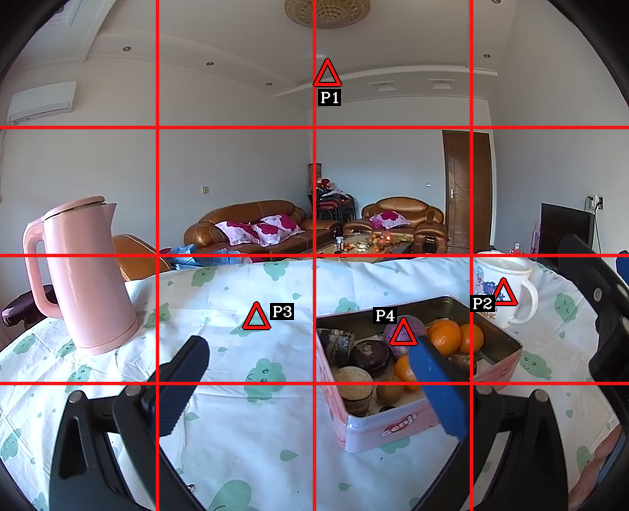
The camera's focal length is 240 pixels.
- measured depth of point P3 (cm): 36
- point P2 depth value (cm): 25
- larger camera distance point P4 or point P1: point P1
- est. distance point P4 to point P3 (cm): 23
